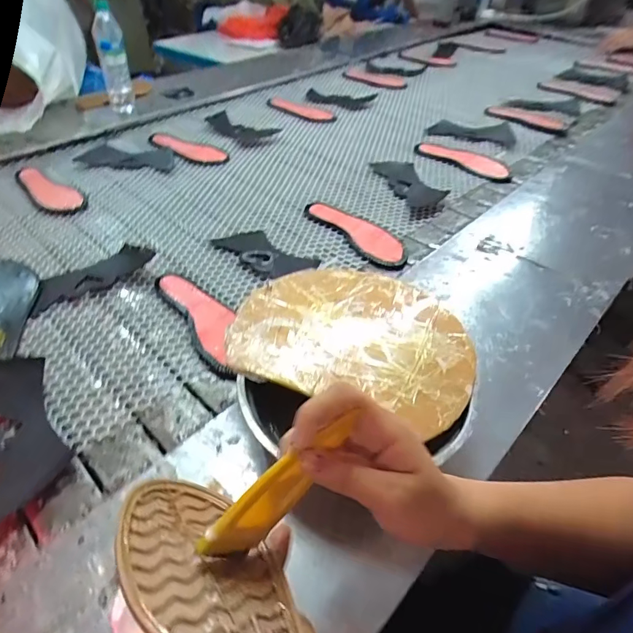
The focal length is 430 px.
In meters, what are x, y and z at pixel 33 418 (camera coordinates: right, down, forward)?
(-0.317, 0.114, 0.457)

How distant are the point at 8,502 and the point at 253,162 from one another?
78.7 cm

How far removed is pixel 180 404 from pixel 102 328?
0.181 m

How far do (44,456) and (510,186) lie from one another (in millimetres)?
902

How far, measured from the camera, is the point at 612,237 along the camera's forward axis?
71.2 centimetres

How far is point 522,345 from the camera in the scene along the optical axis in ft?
1.757

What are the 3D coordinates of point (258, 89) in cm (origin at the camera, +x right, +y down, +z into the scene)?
(-17.8, -68.8, 130.5)

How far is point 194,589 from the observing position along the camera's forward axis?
0.238 metres

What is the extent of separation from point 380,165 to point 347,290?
20.08 inches

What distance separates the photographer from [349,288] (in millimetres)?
494

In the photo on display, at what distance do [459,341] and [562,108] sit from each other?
1.118 meters

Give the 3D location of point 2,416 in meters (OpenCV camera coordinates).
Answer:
(-0.349, 0.111, 0.451)

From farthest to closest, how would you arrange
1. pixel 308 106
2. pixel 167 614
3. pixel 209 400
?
pixel 308 106 → pixel 209 400 → pixel 167 614

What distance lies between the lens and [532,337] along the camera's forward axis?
54.5cm

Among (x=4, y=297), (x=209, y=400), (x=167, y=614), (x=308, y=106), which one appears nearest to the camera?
(x=167, y=614)

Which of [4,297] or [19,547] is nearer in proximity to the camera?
[19,547]

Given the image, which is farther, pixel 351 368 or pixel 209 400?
pixel 209 400

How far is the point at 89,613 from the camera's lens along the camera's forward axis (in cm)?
31.0

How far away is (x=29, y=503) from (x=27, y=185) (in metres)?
0.686

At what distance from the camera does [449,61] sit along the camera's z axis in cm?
151.9

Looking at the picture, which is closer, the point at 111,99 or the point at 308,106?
the point at 111,99

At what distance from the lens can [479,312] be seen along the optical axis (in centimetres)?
56.6

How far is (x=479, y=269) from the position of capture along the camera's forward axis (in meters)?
0.643
